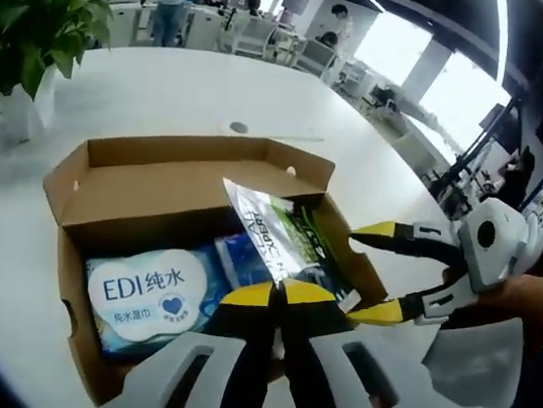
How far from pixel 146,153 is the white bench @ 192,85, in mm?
330

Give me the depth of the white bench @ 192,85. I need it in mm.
479

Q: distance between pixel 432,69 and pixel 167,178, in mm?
5375

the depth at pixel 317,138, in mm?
539

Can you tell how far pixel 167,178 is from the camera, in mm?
237

